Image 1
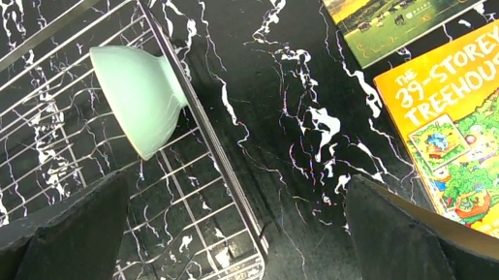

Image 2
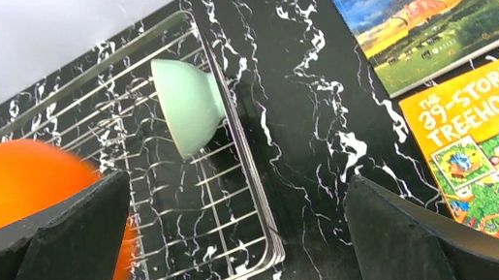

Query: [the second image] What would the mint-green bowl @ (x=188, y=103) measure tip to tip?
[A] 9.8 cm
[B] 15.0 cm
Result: A
